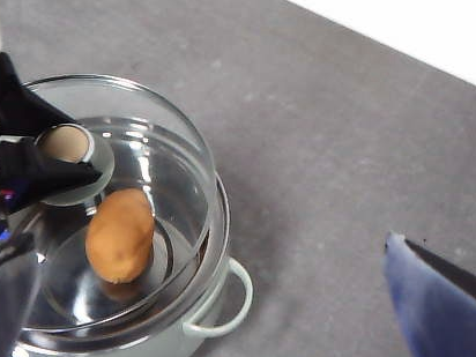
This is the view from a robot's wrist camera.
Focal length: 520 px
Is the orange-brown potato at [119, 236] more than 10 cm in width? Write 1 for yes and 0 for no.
0

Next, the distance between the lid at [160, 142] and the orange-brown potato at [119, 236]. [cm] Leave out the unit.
9.9

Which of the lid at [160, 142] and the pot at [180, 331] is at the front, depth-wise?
pot

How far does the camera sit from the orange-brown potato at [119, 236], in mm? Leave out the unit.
483

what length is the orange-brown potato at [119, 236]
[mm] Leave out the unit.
87

